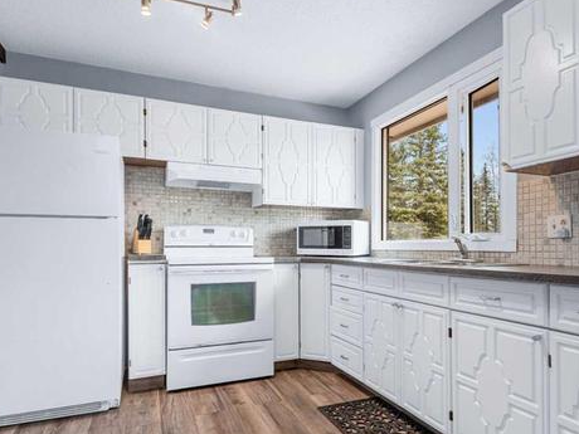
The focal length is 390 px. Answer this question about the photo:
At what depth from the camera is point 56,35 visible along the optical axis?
9.53 ft

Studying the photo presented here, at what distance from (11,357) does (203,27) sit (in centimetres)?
239

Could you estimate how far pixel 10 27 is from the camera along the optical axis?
2803 millimetres

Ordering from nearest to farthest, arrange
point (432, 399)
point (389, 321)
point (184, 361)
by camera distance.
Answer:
point (432, 399), point (389, 321), point (184, 361)

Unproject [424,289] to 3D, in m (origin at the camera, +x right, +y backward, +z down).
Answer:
(0.74, -2.10, 0.40)

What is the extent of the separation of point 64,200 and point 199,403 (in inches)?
62.2

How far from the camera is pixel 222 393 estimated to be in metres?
2.80

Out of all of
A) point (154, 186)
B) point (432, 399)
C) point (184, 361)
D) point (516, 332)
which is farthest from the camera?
point (154, 186)

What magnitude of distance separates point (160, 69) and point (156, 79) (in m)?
0.18

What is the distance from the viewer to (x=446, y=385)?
1924 mm

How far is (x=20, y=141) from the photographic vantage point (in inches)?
93.8

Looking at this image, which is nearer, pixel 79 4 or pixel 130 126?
pixel 79 4

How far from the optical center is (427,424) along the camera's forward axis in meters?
2.05

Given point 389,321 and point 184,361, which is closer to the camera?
point 389,321

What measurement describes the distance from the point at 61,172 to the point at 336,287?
2081 millimetres

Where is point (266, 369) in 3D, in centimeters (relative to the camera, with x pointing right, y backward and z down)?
(-18, -310, 123)

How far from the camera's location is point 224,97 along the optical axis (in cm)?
379

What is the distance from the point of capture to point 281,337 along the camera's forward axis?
3279mm

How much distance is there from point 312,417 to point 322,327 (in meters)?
0.96

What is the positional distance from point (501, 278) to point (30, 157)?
2.64m

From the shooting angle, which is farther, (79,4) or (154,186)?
(154,186)

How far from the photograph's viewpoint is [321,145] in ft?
12.5

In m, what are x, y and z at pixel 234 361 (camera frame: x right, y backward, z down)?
(-0.42, -3.01, 1.13)
